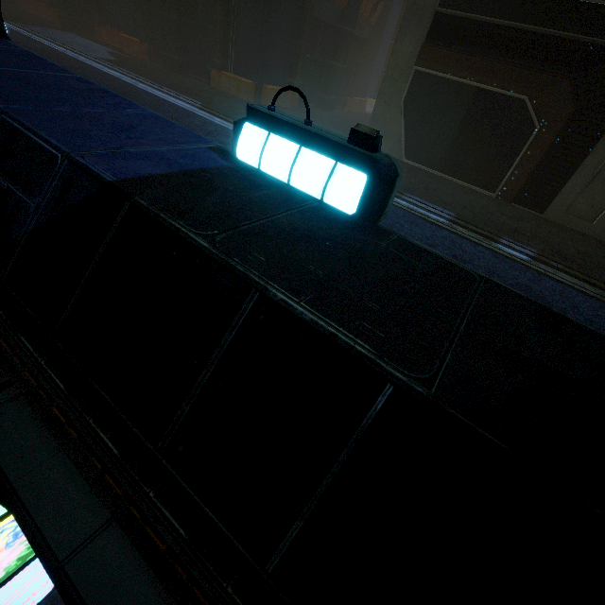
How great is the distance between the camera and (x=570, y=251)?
903cm

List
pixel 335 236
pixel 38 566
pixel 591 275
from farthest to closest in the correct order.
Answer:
pixel 591 275
pixel 38 566
pixel 335 236

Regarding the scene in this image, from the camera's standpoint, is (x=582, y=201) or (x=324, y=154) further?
(x=582, y=201)

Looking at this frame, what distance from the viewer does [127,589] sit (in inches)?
79.8

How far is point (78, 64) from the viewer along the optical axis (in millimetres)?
13945

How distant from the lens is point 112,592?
2004 millimetres

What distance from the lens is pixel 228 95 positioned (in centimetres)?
1653

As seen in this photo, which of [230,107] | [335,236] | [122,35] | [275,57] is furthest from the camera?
[122,35]

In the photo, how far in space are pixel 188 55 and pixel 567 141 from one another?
19.6m

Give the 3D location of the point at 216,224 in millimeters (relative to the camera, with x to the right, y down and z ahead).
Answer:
(-458, -413, 1602)

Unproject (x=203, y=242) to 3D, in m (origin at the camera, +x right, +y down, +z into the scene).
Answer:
(-0.47, -0.29, 1.45)

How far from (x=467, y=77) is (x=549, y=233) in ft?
21.4

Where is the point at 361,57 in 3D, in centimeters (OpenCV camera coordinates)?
(411, -1707, 2105)

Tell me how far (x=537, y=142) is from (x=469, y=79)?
11.1 feet

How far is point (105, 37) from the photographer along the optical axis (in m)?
21.0

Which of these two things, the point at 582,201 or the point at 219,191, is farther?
the point at 582,201

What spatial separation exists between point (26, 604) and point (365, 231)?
31.4ft

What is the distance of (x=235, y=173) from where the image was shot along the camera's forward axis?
224cm

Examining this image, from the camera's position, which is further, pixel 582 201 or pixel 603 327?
pixel 582 201

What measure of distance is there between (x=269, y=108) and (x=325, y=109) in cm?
2139

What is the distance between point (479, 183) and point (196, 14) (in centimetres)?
1730

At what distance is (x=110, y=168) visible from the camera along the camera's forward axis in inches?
71.9

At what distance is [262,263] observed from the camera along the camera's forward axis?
1.42m
